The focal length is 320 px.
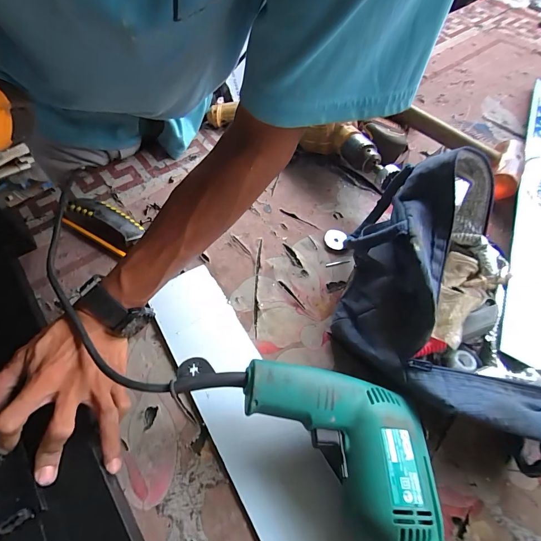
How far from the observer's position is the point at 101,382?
29.9cm

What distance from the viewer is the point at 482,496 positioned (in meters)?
0.276

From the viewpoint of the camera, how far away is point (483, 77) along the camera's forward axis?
69.9cm

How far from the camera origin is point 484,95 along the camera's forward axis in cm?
65.5

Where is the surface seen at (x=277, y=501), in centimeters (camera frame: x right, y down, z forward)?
(0.6, 19.7, 26.9)

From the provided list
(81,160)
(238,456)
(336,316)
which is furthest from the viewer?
(81,160)

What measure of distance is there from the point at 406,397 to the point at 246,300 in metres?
0.196

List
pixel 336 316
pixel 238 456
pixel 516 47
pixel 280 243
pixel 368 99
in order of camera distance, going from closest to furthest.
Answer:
pixel 368 99, pixel 238 456, pixel 336 316, pixel 280 243, pixel 516 47

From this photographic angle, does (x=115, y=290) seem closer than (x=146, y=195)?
Yes

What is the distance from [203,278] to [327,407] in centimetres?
21.5

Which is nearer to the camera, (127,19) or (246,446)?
(127,19)

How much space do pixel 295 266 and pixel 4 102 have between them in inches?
12.29

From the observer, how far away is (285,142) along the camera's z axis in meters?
0.280

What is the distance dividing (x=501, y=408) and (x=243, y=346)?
24.1 centimetres

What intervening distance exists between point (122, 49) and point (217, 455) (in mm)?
333

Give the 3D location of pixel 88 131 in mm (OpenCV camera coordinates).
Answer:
(-262, -199, 454)

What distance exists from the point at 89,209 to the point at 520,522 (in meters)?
0.576

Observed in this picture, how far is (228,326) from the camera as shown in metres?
0.361

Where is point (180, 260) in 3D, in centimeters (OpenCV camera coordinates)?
(-9.0, -1.0, 31.4)

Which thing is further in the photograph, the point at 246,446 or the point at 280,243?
the point at 280,243

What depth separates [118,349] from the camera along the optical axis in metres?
0.335

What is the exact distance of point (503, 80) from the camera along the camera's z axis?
0.695 m

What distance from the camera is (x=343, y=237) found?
0.437 metres
